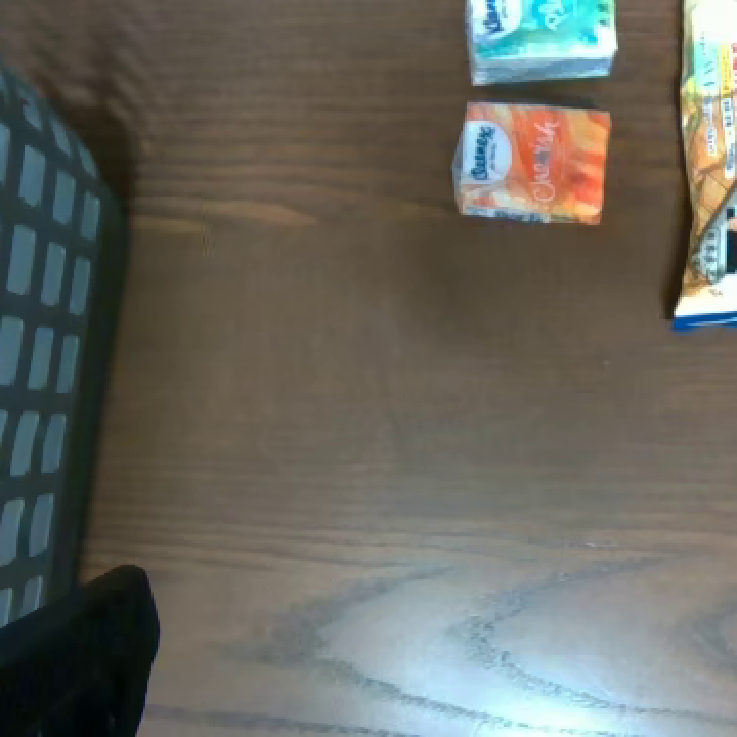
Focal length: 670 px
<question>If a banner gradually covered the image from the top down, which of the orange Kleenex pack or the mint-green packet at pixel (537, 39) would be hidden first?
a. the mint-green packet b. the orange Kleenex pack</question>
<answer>a.</answer>
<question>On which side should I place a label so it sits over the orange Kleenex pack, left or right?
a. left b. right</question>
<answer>b.</answer>
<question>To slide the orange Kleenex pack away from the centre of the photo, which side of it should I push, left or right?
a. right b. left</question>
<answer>b.</answer>
